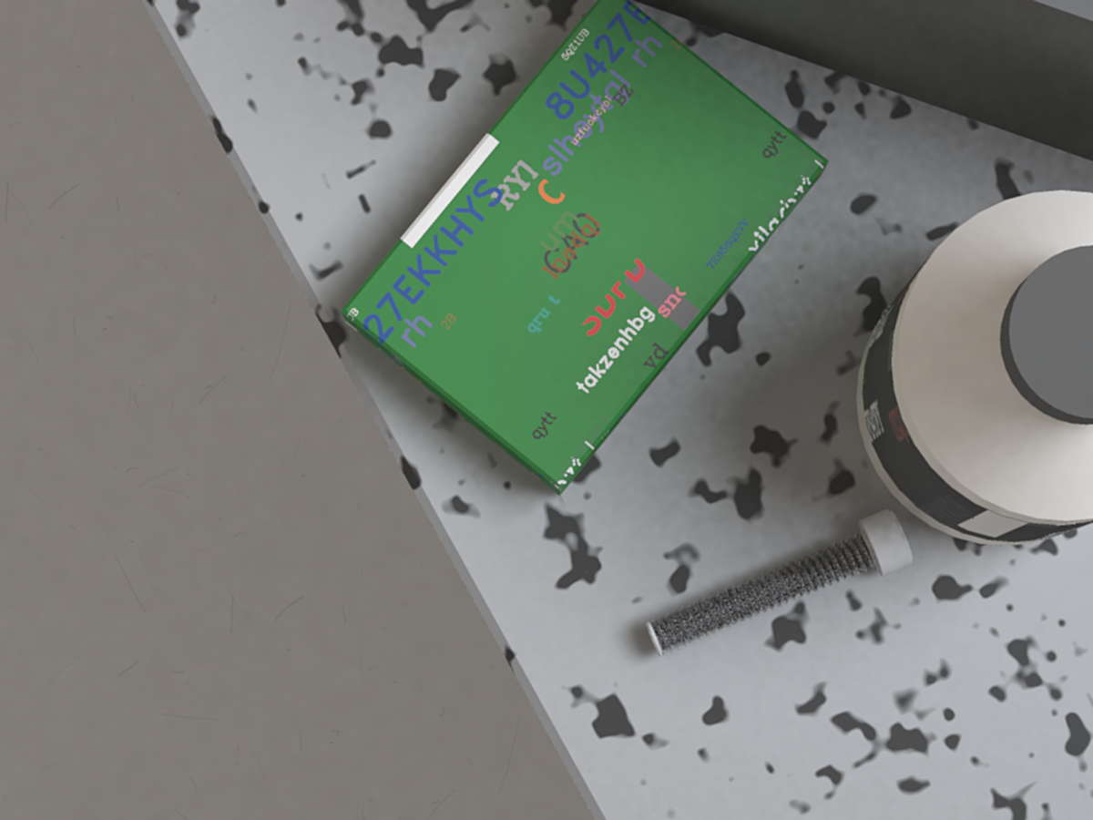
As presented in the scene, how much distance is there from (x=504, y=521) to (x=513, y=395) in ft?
0.107

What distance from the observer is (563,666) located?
2.497 feet

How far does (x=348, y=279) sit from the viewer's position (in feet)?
2.520

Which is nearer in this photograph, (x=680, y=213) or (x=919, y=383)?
(x=919, y=383)

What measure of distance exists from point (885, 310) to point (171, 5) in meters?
0.161

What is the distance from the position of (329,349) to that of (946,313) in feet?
2.831

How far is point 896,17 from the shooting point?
27.67 inches

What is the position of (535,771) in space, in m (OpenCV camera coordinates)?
(-0.005, 0.146, 1.500)

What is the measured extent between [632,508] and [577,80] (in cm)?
8.9

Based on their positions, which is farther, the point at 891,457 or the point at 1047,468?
the point at 891,457

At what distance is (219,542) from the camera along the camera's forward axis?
150.8cm

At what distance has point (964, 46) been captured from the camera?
0.707 metres

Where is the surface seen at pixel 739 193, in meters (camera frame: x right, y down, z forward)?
(0.039, -0.044, 0.747)

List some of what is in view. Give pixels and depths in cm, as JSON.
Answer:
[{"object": "bolt", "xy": [831, 564], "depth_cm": 75.4}]

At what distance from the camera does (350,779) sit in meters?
1.500

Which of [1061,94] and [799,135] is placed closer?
[1061,94]

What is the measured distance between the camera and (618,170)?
2.453 feet

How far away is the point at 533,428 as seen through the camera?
743 millimetres
